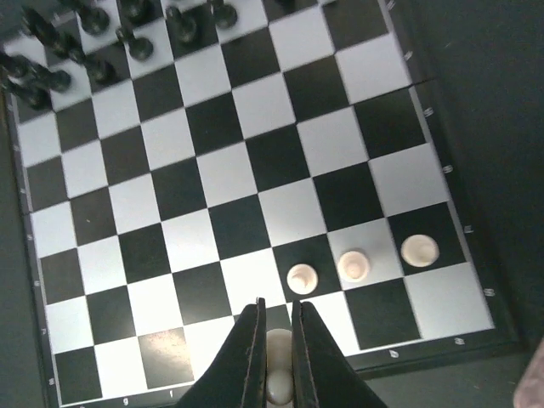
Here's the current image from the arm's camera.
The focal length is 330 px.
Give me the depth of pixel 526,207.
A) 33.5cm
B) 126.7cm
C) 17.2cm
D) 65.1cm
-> C
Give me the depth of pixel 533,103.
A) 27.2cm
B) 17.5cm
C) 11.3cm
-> B
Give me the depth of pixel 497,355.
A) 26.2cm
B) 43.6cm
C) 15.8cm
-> C
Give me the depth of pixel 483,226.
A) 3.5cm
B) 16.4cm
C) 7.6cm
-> B
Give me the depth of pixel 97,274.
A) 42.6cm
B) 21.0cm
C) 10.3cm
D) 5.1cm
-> B
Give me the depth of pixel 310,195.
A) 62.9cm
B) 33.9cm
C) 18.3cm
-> C
